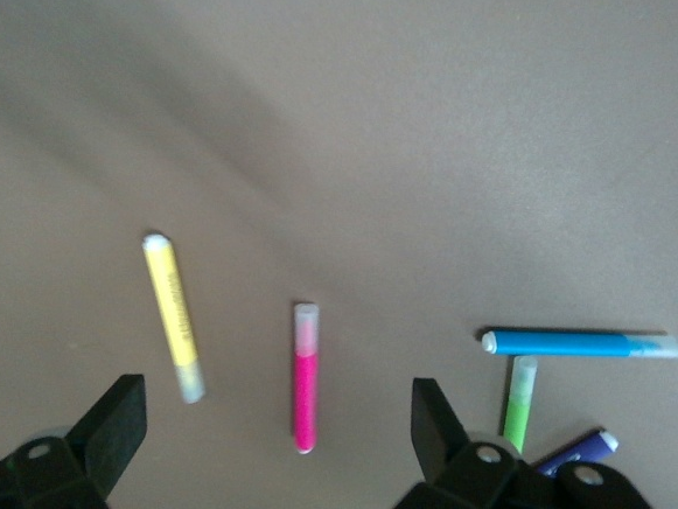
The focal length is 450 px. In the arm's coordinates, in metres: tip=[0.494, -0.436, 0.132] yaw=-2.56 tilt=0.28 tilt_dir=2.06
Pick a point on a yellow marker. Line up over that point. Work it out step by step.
Yellow marker: at (158, 246)
Going straight down, the gripper lands at: (296, 254)
Error right in the picture ≈ -0.085 m
Error up in the picture ≈ 0.011 m
Picture right, in the arm's axes = (cos(yaw), sin(yaw)) = (cos(-2.56), sin(-2.56)) = (-0.836, -0.549)
Picture up, in the arm's axes = (-sin(yaw), cos(yaw)) = (0.549, -0.836)
Move = error right · picture right + error up · picture up = -0.085 · (-0.836, -0.549) + 0.011 · (0.549, -0.836) = (0.077, 0.037) m
Target = tip + move = (0.494, -0.436) + (0.077, 0.037) = (0.571, -0.399) m
Distance to move = √(0.077² + 0.037²) = 0.085 m
Already lined up (within 0.02 m)? 0.085 ≥ 0.02, so no
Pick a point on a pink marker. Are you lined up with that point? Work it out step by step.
Pink marker: at (306, 311)
Going straight down, the gripper lands at: (296, 254)
Error right in the picture ≈ 0.005 m
Error up in the picture ≈ -0.039 m
Picture right, in the arm's axes = (cos(yaw), sin(yaw)) = (cos(-2.56), sin(-2.56)) = (-0.836, -0.549)
Picture up, in the arm's axes = (-sin(yaw), cos(yaw)) = (0.549, -0.836)
Move = error right · picture right + error up · picture up = 0.005 · (-0.836, -0.549) + (-0.039) · (0.549, -0.836) = (-0.026, 0.030) m
Target = tip + move = (0.494, -0.436) + (-0.026, 0.030) = (0.468, -0.406) m
Distance to move = √((-0.026)² + 0.030²) = 0.040 m
Lined up (within 0.02 m)? 0.040 ≥ 0.02, so no
